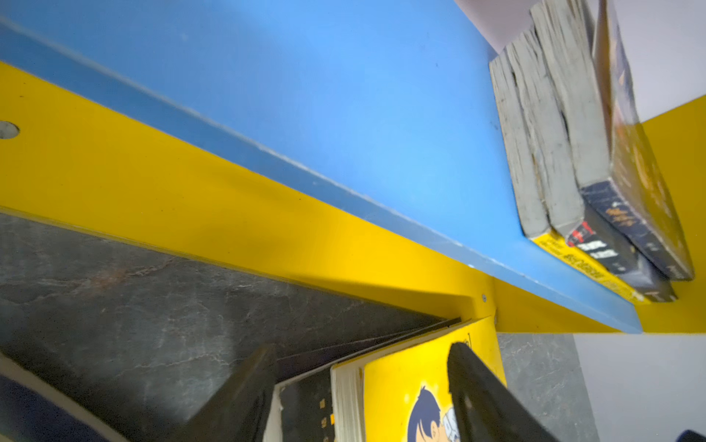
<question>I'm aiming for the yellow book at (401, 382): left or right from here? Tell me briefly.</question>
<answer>right</answer>
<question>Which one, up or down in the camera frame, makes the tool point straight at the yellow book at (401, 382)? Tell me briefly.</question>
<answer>Down from the camera's view.</answer>
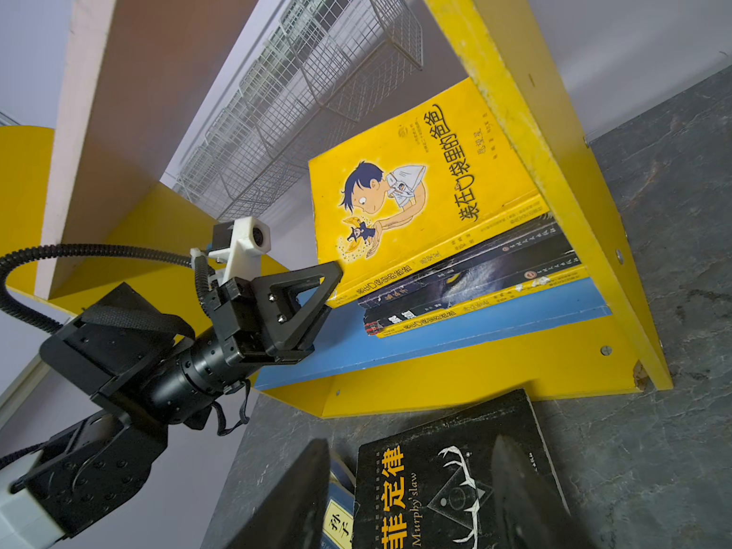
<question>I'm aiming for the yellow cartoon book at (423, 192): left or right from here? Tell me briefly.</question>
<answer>right</answer>
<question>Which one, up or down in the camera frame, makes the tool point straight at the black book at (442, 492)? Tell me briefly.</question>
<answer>Down from the camera's view.</answer>
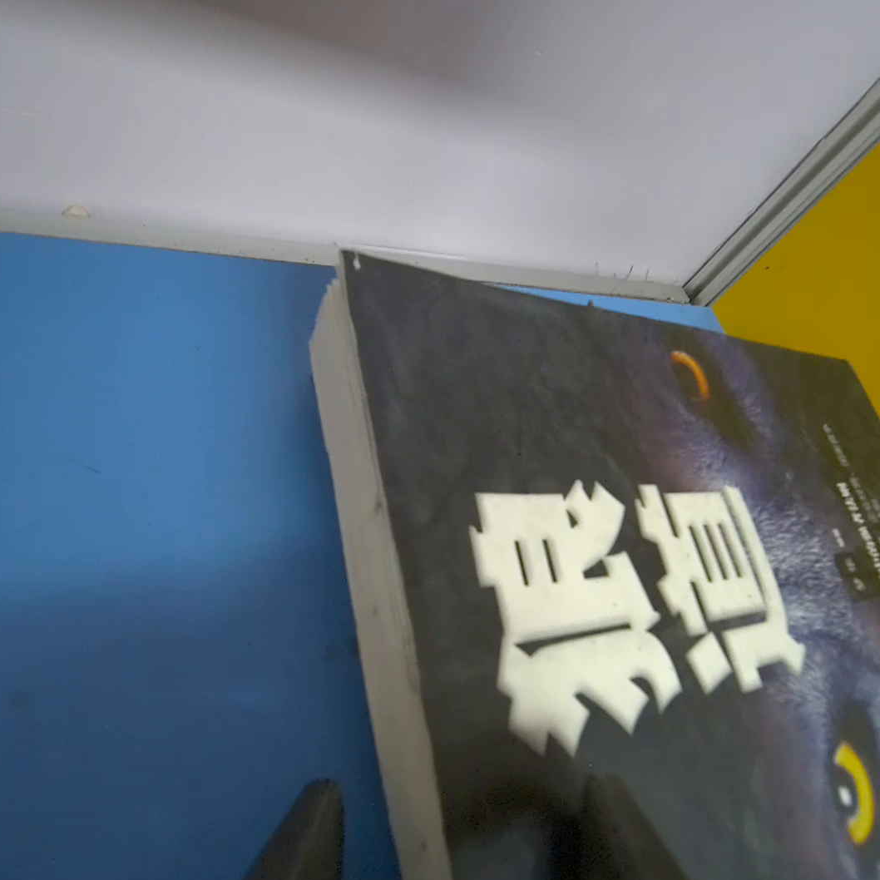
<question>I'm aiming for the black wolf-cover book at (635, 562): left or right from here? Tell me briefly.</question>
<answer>right</answer>
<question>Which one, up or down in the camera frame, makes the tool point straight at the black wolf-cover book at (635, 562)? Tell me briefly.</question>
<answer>Up from the camera's view.</answer>
